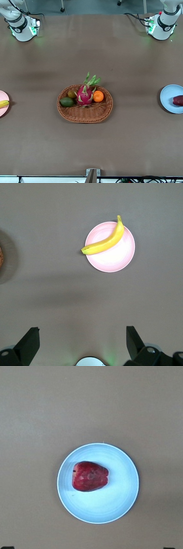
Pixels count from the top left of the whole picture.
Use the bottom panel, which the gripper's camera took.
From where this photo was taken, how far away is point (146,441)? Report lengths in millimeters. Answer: 618
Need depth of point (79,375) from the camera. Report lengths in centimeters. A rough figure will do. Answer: 62
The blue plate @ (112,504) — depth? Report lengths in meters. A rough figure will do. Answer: 0.62
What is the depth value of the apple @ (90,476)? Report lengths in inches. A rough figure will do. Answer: 22
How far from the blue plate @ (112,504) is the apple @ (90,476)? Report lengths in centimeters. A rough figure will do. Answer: 11
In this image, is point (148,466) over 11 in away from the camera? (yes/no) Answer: Yes.
